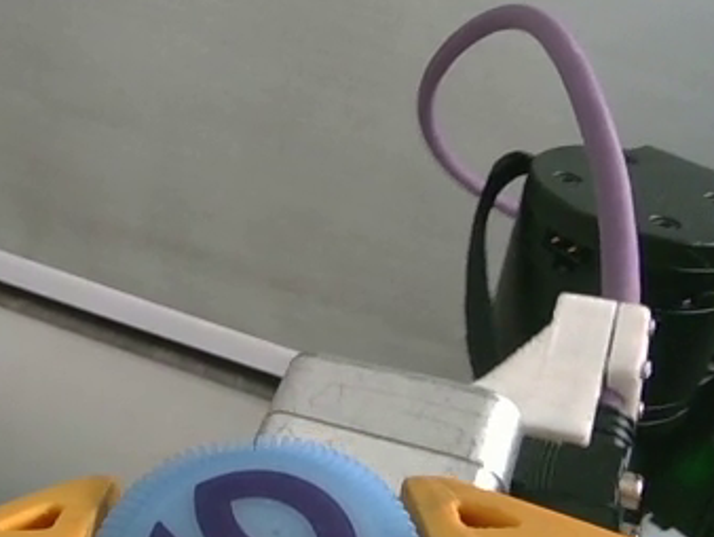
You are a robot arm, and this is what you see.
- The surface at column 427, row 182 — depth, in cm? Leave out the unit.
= 73.2
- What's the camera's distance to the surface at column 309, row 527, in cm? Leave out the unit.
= 8.0
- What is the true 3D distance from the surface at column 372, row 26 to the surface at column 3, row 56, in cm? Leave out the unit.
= 31.9
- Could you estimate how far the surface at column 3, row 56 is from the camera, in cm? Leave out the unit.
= 67.7
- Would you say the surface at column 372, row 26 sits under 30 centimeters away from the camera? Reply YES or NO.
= NO
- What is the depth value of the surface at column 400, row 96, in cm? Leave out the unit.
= 70.5
